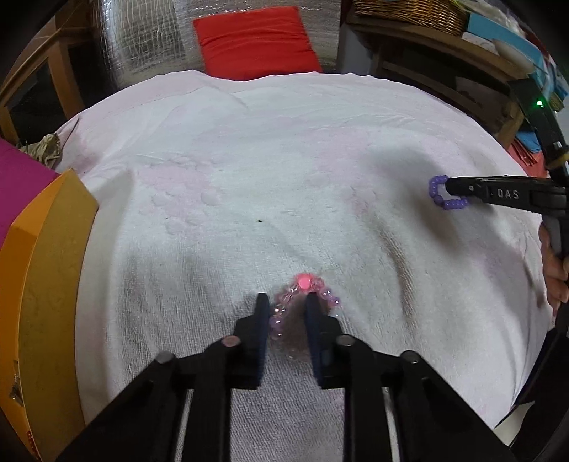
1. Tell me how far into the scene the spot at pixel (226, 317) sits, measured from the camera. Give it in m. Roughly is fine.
0.12 m
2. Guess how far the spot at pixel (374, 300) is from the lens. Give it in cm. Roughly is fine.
13 cm
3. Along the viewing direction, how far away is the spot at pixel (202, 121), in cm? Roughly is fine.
29 cm
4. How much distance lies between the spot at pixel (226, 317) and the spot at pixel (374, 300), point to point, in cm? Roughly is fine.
9 cm
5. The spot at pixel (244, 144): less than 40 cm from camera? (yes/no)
Yes
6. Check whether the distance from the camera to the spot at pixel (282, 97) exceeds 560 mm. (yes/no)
No
